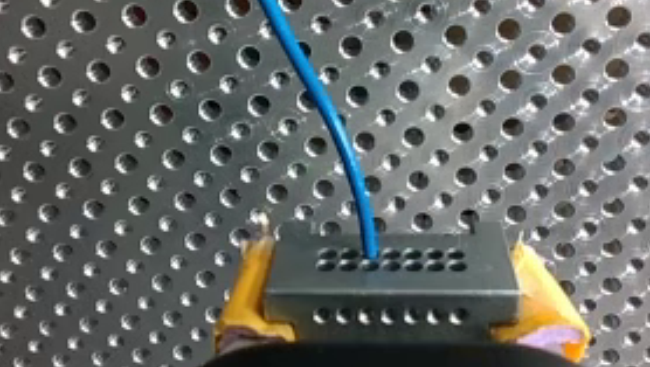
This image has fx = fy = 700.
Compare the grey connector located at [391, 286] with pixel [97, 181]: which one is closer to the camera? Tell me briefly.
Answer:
The grey connector located at [391, 286] is nearer the lens.
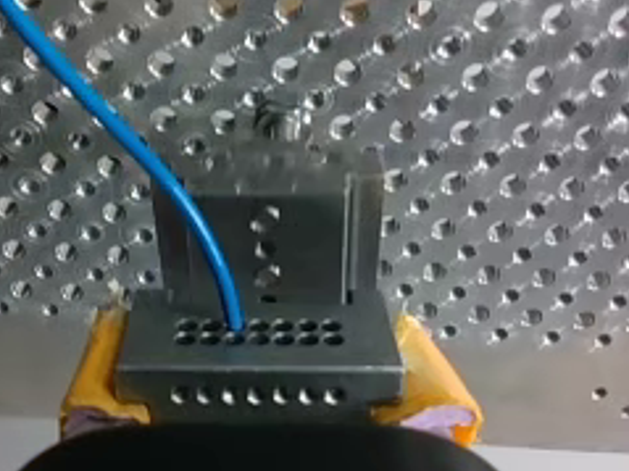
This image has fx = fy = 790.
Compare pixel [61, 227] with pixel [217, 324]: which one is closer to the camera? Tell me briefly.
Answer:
Pixel [217, 324] is nearer the lens.
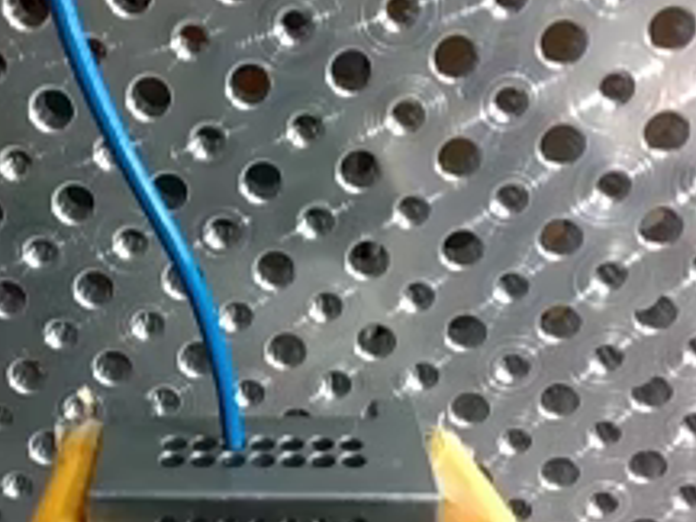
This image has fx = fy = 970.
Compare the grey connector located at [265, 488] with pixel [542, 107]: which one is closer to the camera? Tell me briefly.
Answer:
The grey connector located at [265, 488] is nearer the lens.
